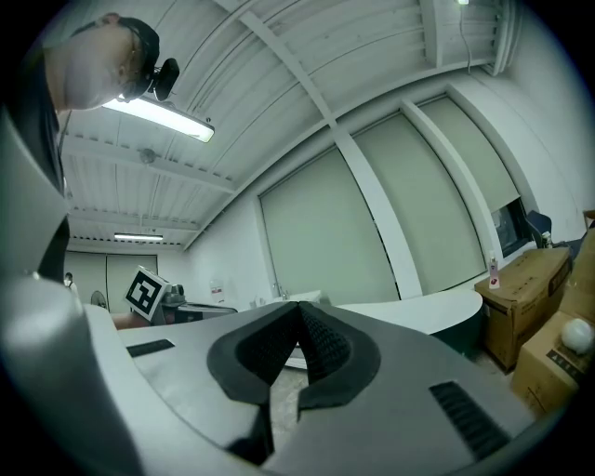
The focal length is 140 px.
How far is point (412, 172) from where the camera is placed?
4.062 ft

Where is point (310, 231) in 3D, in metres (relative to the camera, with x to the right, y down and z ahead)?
(0.188, -0.025, 1.891)

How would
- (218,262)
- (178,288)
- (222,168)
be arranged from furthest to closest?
(218,262), (222,168), (178,288)

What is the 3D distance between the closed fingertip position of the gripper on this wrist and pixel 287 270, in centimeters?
200.6

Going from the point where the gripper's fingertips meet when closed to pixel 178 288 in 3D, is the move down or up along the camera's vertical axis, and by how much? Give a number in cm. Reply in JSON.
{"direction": "down", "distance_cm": 6.5}

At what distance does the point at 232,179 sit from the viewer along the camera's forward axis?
2.341 meters

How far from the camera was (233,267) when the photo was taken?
2522mm

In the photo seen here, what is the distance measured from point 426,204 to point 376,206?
22.88 inches

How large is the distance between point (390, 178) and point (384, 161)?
0.243 meters

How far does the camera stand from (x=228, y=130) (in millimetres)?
1444

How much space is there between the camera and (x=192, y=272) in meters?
3.864

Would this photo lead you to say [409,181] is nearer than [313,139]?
Yes

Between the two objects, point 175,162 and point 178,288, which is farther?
point 175,162

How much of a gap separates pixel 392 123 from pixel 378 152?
505mm

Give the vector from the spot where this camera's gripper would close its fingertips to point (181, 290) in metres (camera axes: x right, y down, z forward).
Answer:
(-0.248, 0.073, 0.139)

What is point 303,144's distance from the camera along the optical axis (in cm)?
183.5

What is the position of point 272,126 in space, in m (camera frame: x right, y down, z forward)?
(-0.322, -1.425, 1.591)

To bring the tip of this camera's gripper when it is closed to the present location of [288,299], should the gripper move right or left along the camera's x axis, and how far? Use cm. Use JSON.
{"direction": "left", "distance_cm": 10.3}

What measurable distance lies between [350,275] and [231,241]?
86.70 inches

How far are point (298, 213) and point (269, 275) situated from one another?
103.6 cm

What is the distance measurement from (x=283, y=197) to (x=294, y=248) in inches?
33.11

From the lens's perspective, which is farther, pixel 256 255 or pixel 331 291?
pixel 256 255

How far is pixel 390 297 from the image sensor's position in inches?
50.99

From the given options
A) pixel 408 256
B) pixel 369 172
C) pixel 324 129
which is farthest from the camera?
pixel 324 129

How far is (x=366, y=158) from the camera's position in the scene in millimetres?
1533

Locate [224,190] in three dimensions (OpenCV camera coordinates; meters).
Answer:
(-1.261, -0.760, 2.225)

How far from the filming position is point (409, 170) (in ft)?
4.121
